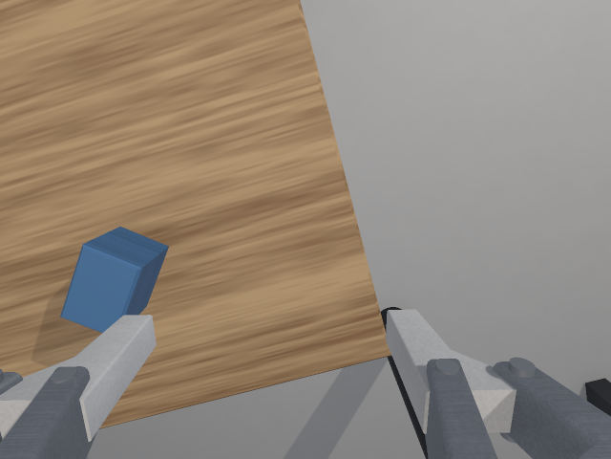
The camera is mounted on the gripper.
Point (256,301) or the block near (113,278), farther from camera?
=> point (256,301)
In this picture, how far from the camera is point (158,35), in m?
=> 0.182
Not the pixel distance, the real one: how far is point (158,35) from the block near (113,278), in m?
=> 0.122
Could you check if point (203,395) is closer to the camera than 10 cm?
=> No
